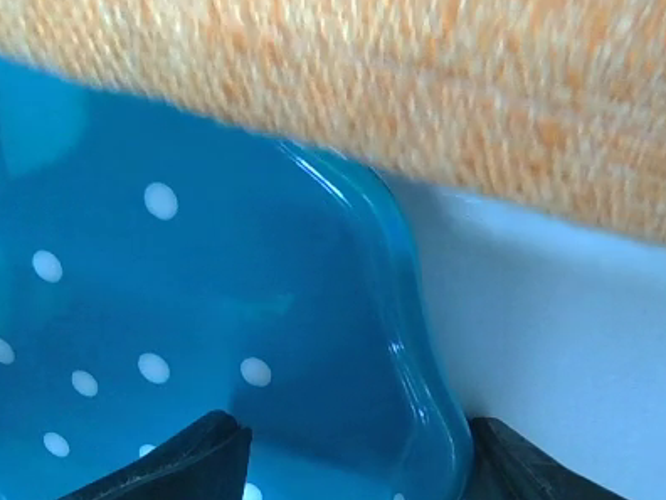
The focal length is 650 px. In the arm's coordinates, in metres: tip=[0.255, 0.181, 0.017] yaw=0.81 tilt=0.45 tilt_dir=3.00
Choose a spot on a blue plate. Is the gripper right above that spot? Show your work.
Blue plate: at (74, 271)
Spot straight below the gripper: (355, 427)
Gap right in the picture ≈ -0.064 m
Gap up in the picture ≈ 0.033 m
Picture right, in the arm's axes = (cos(yaw), sin(yaw)) = (cos(0.81), sin(0.81)) = (0.689, 0.724)
Picture up, in the arm's axes = (-sin(yaw), cos(yaw)) = (-0.724, 0.689)
Move = gap right · picture right + gap up · picture up = -0.064 · (0.689, 0.724) + 0.033 · (-0.724, 0.689) = (-0.068, -0.024) m
New position = tip + move = (0.255, 0.181) + (-0.068, -0.024) = (0.187, 0.157) m
Distance to move = √((-0.068)² + (-0.024)²) = 0.072 m
Lined up (within 0.02 m)? 0.072 ≥ 0.02, so no
